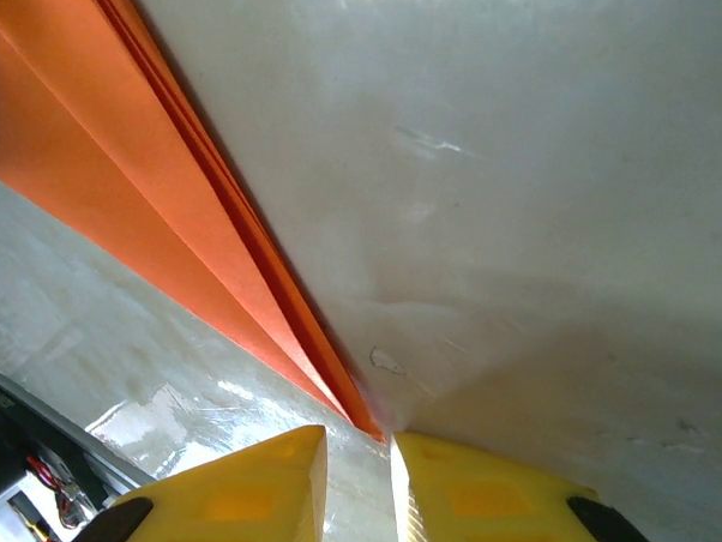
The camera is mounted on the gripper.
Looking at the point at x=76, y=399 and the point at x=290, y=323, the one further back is the point at x=76, y=399.
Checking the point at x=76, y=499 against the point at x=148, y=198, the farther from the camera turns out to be the point at x=76, y=499.
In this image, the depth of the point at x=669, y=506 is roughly 6.4 centimeters.
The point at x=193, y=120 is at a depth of 7.6 centimeters.
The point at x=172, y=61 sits 7.4 centimeters from the camera.
